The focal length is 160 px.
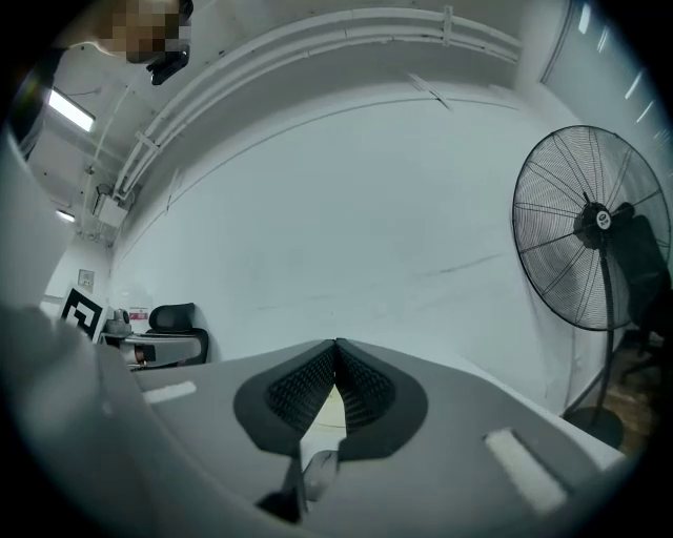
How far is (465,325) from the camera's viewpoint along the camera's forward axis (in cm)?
44.5

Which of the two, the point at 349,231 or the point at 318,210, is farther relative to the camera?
the point at 318,210

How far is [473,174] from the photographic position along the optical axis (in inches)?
21.09

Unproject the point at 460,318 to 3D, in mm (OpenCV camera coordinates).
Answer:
(423, 187, 454)

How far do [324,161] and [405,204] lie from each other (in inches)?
17.69

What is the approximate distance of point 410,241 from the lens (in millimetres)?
548

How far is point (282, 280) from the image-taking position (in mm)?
622

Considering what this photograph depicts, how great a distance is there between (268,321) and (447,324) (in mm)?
668

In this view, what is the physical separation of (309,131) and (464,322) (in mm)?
1217

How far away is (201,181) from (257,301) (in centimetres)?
117.2

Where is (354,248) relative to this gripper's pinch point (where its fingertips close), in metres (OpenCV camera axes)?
(0.073, -0.114, 0.480)

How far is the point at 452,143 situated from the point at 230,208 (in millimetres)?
1248

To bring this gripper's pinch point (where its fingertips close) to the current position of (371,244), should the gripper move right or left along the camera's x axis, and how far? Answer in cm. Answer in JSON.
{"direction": "right", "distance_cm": 13.5}

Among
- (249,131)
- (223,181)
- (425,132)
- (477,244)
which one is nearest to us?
(477,244)

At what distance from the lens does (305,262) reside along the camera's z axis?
617mm

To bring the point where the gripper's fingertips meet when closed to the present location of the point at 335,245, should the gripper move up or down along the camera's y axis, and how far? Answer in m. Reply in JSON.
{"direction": "up", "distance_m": 0.128}

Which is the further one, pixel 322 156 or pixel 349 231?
pixel 322 156

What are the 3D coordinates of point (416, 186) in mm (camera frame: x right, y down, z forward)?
(332, -326, 583)

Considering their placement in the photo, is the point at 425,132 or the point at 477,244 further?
the point at 425,132

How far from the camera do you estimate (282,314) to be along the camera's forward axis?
59.2 centimetres

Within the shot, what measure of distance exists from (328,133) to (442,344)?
3.701ft

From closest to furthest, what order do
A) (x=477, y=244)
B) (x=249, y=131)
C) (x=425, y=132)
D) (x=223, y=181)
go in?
1. (x=477, y=244)
2. (x=425, y=132)
3. (x=223, y=181)
4. (x=249, y=131)

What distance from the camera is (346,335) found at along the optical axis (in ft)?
1.73

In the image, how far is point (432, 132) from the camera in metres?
0.62

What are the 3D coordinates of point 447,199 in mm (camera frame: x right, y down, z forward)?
(448, -268, 545)

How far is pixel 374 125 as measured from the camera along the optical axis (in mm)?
700

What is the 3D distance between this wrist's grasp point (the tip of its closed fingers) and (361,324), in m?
0.45
